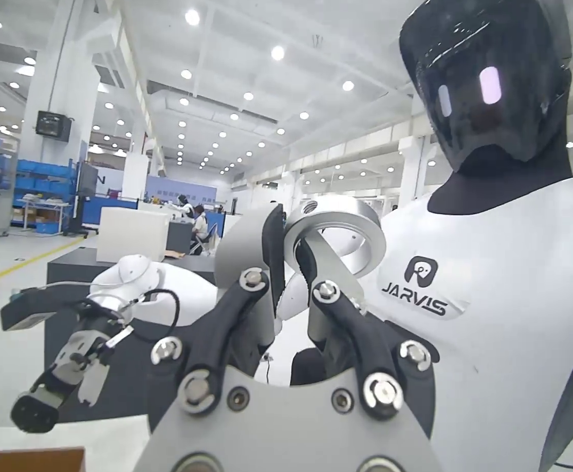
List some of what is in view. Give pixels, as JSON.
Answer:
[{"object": "metal ring", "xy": [367, 248]}]

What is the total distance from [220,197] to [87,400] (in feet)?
24.520

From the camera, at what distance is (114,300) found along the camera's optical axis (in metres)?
0.394

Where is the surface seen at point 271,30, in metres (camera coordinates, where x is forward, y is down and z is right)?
(4.387, -3.886, -0.296)

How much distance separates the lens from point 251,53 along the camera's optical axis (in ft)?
16.518

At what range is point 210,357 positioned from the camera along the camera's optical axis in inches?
2.69

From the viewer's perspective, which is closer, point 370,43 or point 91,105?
point 370,43

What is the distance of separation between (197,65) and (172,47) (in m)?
0.630

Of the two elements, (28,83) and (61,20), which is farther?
(28,83)

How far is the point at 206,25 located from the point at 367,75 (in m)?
3.411

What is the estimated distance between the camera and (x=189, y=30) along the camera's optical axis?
4719mm

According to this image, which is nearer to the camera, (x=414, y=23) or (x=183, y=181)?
(x=414, y=23)

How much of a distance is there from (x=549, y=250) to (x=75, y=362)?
536 millimetres

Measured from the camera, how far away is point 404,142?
233.59 inches

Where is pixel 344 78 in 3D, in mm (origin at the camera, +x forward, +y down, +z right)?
(5257, -3517, 1280)

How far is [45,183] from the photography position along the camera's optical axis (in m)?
4.881

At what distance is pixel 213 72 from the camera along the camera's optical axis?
5754 millimetres

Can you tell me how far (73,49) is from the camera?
450.8cm
